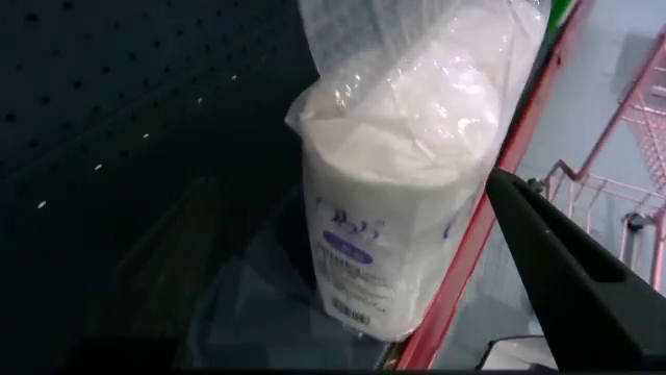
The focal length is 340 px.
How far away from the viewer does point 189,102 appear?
1.143ft

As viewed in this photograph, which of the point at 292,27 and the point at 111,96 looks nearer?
the point at 111,96

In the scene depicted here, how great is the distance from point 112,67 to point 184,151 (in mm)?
90

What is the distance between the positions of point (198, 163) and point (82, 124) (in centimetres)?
9.5

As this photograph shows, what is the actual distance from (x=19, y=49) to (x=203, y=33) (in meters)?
0.146

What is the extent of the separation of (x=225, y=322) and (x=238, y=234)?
6.9cm

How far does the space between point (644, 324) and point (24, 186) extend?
0.364 m

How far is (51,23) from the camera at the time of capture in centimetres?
24.3

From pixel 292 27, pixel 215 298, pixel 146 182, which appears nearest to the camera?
pixel 215 298

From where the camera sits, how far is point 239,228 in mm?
283

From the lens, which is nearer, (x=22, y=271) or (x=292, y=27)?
(x=22, y=271)

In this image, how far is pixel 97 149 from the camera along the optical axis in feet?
0.984

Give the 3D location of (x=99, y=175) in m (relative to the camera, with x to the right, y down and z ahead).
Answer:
(-0.205, -0.017, 0.306)

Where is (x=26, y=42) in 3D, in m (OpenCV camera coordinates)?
(-0.208, -0.105, 0.237)

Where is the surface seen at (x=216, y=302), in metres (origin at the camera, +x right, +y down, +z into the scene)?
(-0.081, 0.078, 0.248)

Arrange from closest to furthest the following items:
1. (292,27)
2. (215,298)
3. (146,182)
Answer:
(215,298), (146,182), (292,27)

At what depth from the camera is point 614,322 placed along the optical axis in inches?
2.79

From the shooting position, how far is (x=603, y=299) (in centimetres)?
7.4

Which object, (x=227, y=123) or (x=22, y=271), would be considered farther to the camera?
(x=227, y=123)

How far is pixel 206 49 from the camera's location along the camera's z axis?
0.347 metres

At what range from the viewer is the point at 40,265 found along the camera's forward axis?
26.6 cm

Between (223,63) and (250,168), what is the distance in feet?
0.420

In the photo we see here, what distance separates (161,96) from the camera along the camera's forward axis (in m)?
0.325
